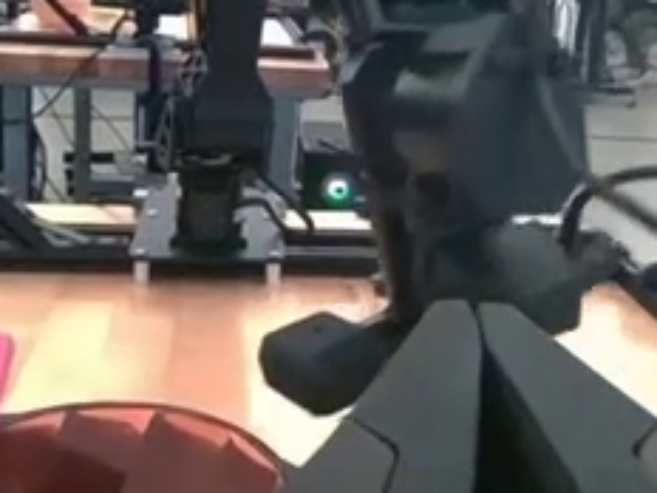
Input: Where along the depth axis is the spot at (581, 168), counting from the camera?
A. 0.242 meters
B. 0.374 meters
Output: B. 0.374 meters
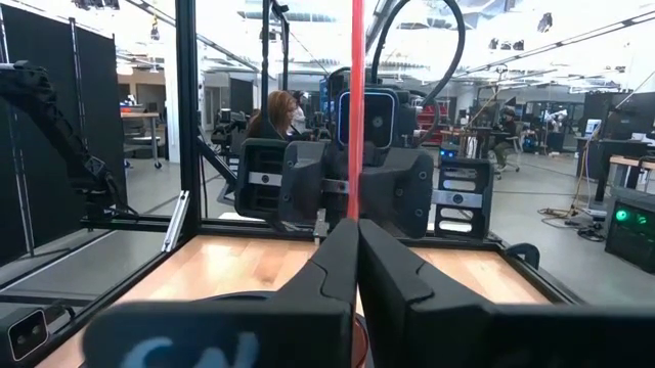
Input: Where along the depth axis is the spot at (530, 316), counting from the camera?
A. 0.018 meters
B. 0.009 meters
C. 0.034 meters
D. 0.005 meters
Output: C. 0.034 meters
